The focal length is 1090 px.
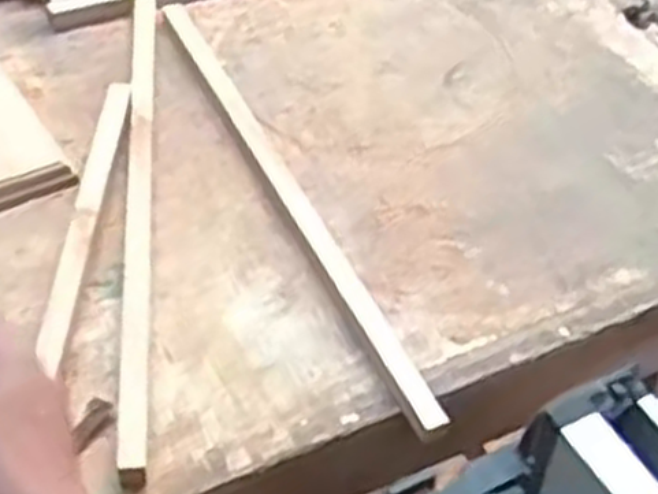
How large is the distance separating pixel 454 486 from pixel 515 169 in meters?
0.338

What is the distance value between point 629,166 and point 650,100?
0.320ft

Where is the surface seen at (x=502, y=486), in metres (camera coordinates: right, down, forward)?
(0.104, 0.144, 0.650)

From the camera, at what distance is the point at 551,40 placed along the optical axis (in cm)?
104.3

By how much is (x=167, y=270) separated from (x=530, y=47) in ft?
1.465

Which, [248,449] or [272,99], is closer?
[248,449]

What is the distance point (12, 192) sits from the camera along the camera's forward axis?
0.814 meters

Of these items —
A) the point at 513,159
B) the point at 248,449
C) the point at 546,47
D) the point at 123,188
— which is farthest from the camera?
the point at 546,47

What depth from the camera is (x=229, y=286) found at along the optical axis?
30.69 inches

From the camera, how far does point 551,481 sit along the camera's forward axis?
0.611 m

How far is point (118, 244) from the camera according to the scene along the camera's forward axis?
801 millimetres

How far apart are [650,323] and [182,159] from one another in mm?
386

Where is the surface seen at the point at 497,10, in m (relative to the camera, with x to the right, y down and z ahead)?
(0.167, -0.235, 1.074)

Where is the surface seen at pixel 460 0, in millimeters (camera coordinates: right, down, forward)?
(130, -244, 1072)

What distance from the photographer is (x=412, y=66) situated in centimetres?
99.1

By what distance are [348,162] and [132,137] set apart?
176 mm

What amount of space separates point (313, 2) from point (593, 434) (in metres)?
0.618

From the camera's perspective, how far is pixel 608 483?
0.564 m

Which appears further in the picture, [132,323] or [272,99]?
[272,99]

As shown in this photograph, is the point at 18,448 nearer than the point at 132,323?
Yes

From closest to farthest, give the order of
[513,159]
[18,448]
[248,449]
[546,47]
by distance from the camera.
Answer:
[18,448] < [248,449] < [513,159] < [546,47]

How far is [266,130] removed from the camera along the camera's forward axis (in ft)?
2.952

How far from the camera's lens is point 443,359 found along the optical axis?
2.436 feet
